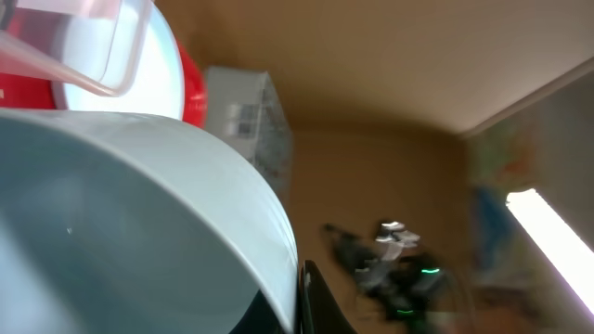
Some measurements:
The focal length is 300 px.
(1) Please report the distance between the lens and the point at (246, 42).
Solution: 65.3 cm.
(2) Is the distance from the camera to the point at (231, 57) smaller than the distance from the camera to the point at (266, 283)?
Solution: No.
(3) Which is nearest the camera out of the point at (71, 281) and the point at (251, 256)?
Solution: The point at (251, 256).
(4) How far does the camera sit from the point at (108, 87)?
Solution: 27.4 cm.
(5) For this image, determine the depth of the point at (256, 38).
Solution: 64.0 cm.
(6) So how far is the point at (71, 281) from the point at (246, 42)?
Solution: 62.2 cm.
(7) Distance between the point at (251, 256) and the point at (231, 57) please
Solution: 63.4 cm.
